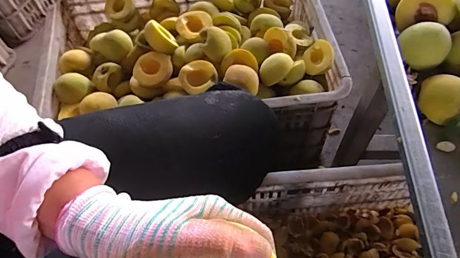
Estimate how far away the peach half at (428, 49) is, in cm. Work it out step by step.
Endpoints: (398, 42), (452, 42)
Real size: about 6.8 cm
Apparent size = 452 - 398 = 54 px
Focal length: about 350 px
Depth = focal length * real size / apparent size = 350 * 6.8 / 54 = 44.1 cm
